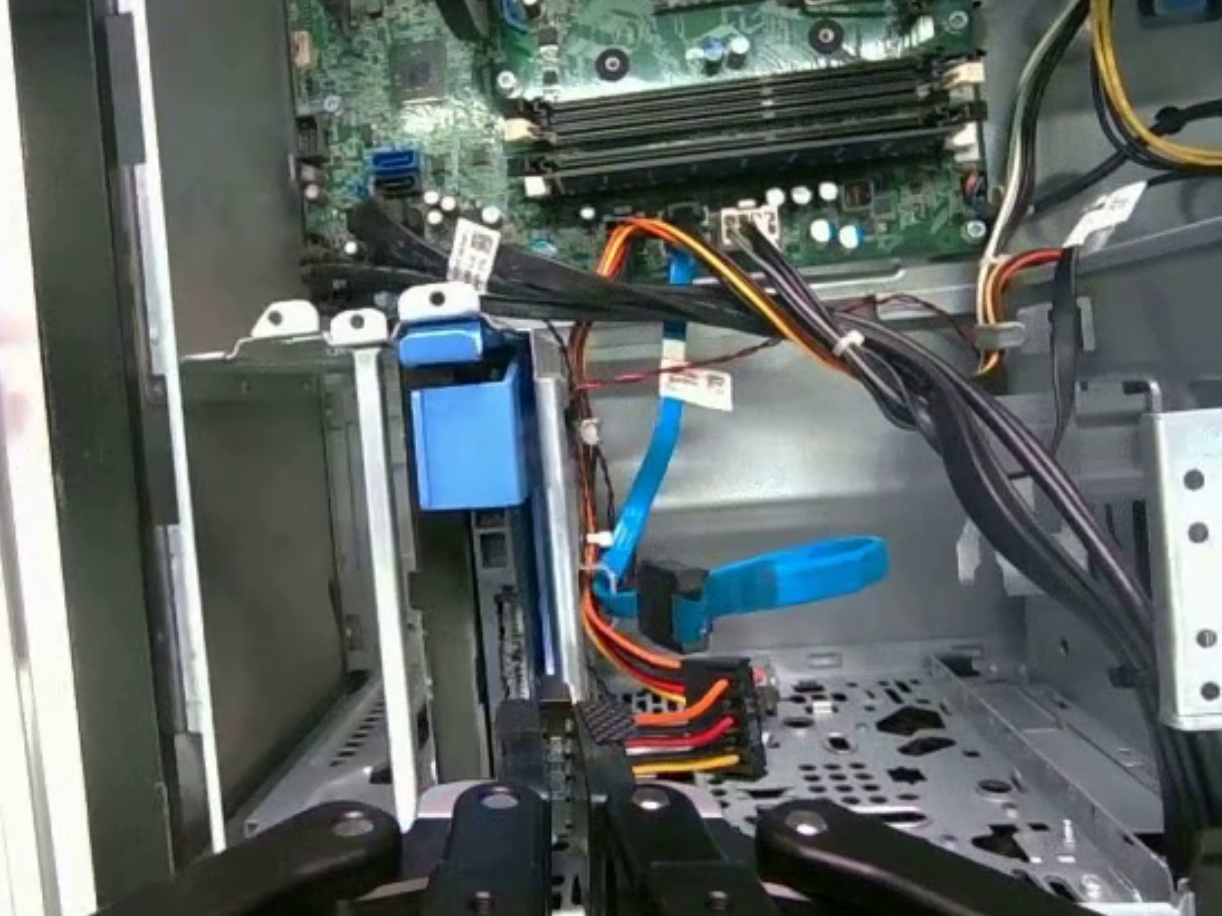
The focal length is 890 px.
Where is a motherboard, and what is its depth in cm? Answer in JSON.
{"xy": [548, 45], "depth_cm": 32.3}
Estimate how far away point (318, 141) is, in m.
0.326
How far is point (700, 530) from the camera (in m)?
0.338
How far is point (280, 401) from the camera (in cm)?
30.5
